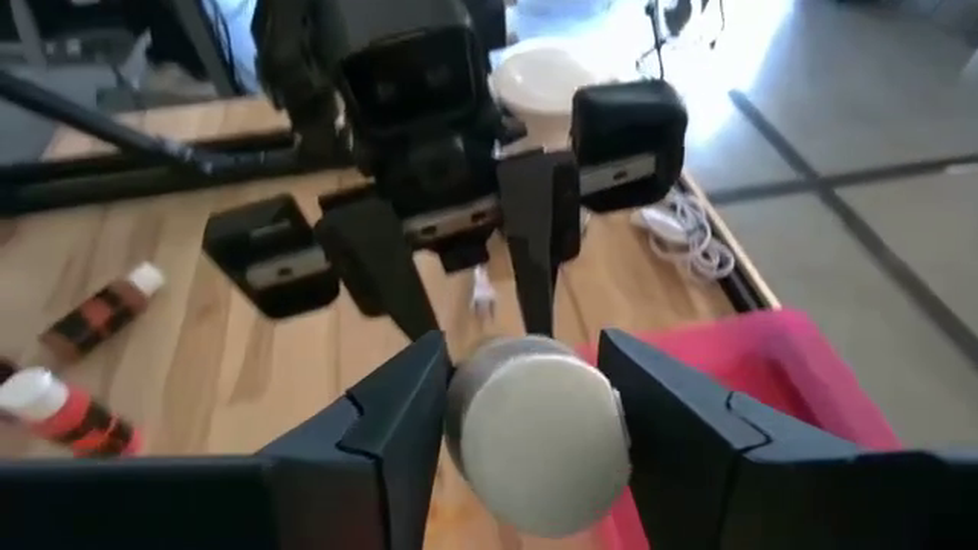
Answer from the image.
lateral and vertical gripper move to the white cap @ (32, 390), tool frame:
Left: 11.6 in, down: 4.8 in
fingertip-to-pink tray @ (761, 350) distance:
14.2 in
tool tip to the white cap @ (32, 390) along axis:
6.5 in
